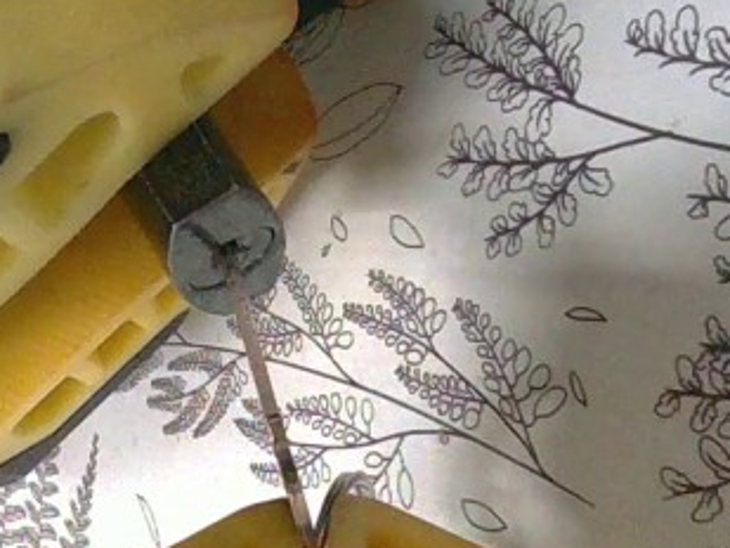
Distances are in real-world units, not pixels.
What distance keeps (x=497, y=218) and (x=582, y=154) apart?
0.044ft

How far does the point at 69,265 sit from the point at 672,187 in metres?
0.07

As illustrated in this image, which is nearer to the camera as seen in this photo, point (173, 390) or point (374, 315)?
point (374, 315)

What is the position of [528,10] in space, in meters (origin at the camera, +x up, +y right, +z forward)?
(0.032, 0.020, 0.113)

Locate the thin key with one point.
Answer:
[272,423]

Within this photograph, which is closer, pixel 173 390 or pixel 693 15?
pixel 693 15

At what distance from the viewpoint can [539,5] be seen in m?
0.11

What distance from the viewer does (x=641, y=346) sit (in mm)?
99

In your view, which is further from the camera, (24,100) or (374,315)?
(374,315)

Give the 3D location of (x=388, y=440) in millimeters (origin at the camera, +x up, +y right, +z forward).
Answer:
(-22, 3, 124)

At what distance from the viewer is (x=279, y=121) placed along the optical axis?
0.380 feet

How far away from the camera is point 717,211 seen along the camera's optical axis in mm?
94

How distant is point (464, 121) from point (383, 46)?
2.0cm

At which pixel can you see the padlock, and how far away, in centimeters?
[220, 232], 9.6 centimeters

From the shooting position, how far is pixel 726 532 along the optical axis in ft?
0.30

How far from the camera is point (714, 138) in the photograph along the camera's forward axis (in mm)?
95

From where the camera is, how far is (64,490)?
18.7 cm

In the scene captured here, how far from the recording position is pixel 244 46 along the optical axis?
9.0 cm
